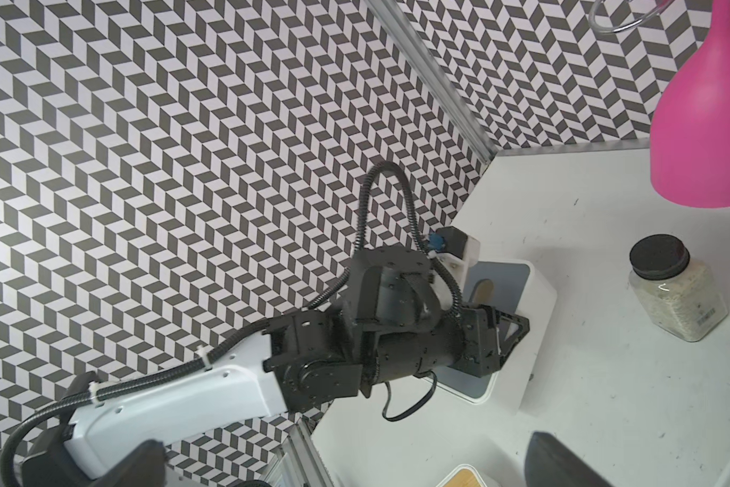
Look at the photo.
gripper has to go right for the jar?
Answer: Yep.
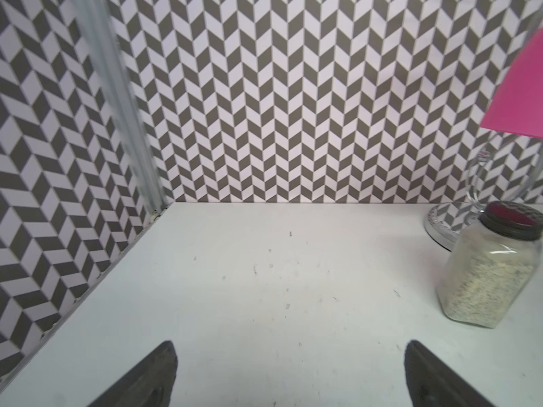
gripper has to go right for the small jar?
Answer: Yep.
